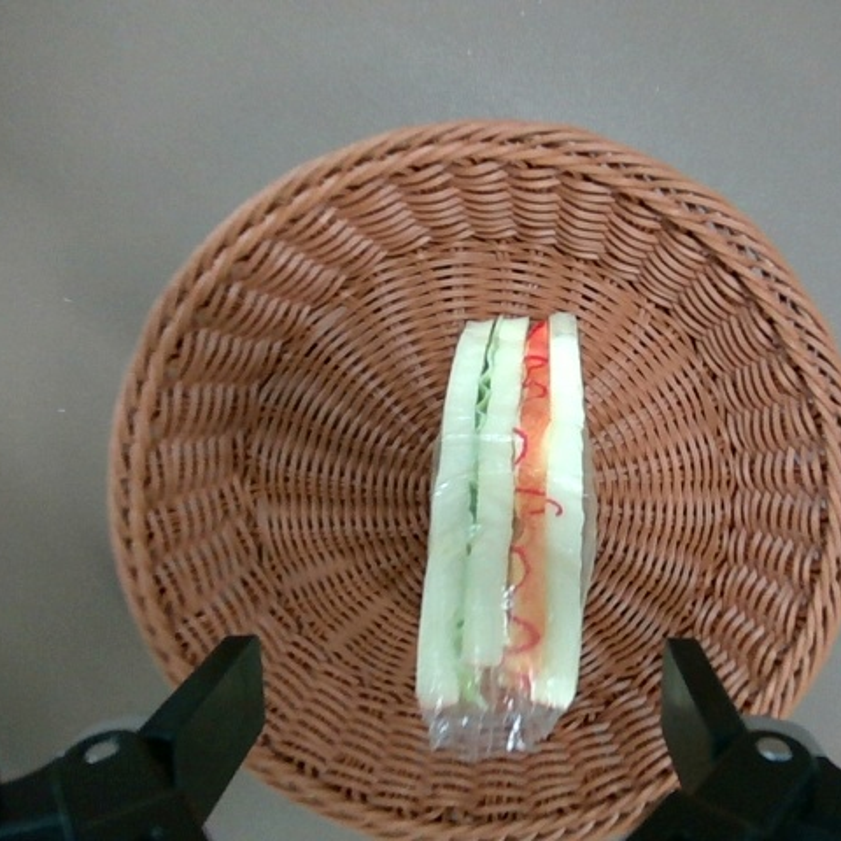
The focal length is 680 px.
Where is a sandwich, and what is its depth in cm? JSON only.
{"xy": [510, 526], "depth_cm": 21.8}
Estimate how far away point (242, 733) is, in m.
0.14
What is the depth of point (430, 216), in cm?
27.1
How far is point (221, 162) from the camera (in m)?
0.29
